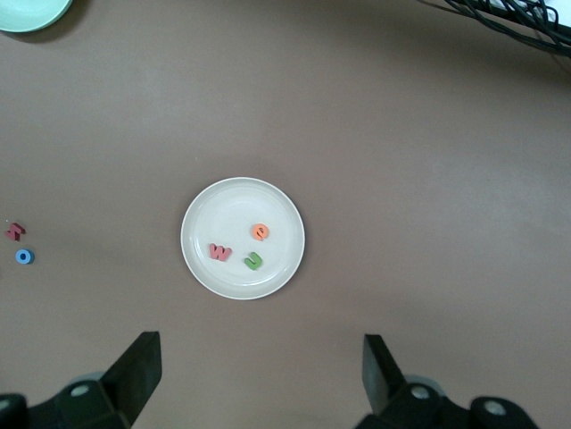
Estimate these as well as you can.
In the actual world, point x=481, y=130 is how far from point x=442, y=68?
4.6 in
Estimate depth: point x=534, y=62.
21.4 in
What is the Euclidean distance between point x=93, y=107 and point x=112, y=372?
22.3 in
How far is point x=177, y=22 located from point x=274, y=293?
18.4 in
